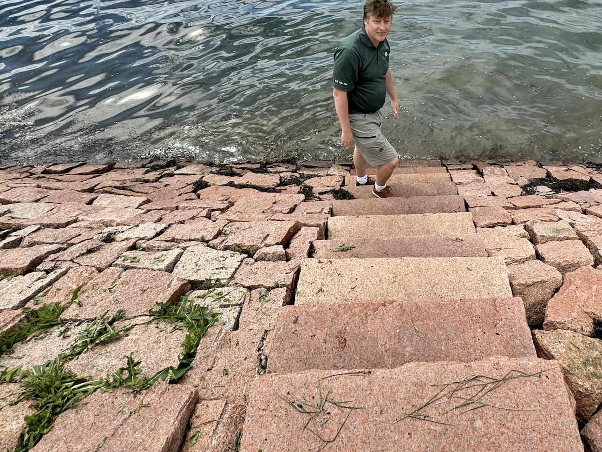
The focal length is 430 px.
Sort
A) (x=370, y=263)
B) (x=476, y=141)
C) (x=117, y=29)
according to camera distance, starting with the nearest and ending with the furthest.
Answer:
(x=370, y=263)
(x=476, y=141)
(x=117, y=29)

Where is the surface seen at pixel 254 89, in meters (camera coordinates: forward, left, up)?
(8.32, 0.91, 2.66)

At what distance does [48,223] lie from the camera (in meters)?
3.73

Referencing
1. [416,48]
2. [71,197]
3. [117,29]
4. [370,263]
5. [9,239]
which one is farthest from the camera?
[117,29]

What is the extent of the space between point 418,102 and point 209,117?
367cm

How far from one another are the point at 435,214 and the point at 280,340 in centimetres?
197

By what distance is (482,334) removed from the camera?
1877 millimetres

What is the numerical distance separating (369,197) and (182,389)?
3.26m

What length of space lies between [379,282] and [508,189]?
9.25 ft

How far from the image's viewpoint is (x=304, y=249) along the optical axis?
3.03 meters

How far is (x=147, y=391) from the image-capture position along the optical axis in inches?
71.6

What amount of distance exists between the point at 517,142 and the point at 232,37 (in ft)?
23.4

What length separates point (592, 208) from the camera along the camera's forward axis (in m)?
3.57

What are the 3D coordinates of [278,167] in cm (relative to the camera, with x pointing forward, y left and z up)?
(587, 31, 80)

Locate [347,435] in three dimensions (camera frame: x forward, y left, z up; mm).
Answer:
(1439, -150, -686)

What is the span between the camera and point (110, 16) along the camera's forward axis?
12.3 m

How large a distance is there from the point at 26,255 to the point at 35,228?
0.67m

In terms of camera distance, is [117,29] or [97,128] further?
[117,29]

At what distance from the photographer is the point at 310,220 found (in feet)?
11.7

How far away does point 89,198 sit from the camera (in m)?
4.49

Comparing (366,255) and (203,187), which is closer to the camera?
(366,255)

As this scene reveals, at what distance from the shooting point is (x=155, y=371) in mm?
2016

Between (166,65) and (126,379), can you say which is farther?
(166,65)
